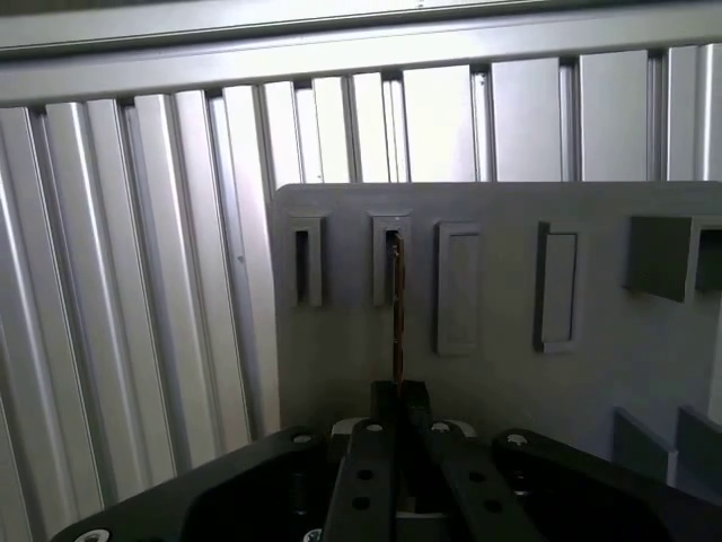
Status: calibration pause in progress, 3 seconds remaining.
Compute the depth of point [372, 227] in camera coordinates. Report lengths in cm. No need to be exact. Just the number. 19
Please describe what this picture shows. The picture shows a black gripper with a thin, brownish, upright item at its fingertips, in front of a grey plate with slots and raised frames, with a ridged, silvery surface behind it.
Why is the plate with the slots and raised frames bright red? The plate with the slots and raised frames is not bright red; it is grey.
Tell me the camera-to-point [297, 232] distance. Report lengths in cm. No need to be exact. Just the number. 18
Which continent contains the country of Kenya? Kenya is located in Africa.
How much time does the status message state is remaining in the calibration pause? The status message states that 3 seconds are remaining.
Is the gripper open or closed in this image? The gripper appears to be closed, with its fingertips brought together.
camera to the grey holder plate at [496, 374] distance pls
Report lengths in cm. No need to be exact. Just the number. 21
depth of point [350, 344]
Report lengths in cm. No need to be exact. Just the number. 20
